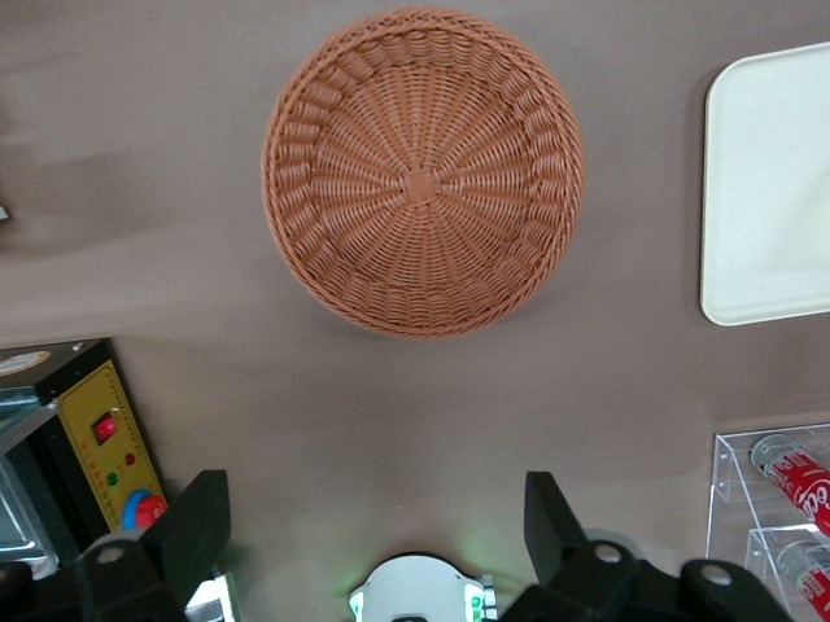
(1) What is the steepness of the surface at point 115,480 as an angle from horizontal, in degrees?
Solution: 89°
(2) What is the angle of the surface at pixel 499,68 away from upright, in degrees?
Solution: 26°
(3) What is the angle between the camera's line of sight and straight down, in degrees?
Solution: 21°
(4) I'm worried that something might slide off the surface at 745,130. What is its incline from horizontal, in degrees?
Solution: 0°
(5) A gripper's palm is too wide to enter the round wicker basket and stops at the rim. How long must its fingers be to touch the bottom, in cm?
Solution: 5 centimetres
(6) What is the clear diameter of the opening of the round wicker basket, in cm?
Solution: 27 centimetres
